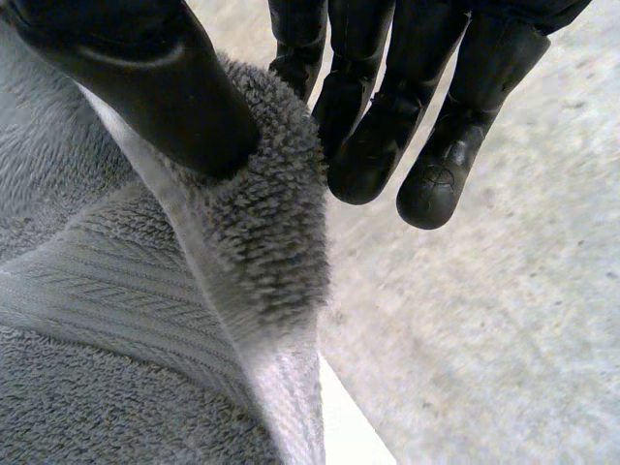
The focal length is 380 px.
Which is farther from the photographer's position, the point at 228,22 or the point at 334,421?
the point at 228,22

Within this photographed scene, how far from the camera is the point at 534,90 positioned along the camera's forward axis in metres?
0.570

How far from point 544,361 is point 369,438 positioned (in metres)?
0.302

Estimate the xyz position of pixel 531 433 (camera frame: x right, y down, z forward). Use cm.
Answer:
(33.8, 30.7, 56.7)

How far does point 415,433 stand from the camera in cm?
63.7

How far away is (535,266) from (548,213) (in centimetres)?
8.2

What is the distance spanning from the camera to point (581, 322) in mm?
544

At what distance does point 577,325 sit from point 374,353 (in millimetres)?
308

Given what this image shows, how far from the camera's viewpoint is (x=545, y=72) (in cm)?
56.4

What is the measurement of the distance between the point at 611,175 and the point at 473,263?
222 millimetres

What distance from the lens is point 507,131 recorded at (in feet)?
1.921

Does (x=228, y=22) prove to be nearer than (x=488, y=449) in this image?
No

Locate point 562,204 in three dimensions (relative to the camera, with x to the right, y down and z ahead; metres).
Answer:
(0.375, -0.036, 0.555)

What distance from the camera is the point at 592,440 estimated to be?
537mm

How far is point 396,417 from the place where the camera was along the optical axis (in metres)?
0.649

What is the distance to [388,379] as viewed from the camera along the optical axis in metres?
0.655

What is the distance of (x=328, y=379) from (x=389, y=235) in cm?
27.4

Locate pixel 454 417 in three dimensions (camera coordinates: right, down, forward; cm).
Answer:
(23.9, 30.3, 61.1)

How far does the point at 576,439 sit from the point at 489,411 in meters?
0.114

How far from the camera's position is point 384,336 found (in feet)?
2.165
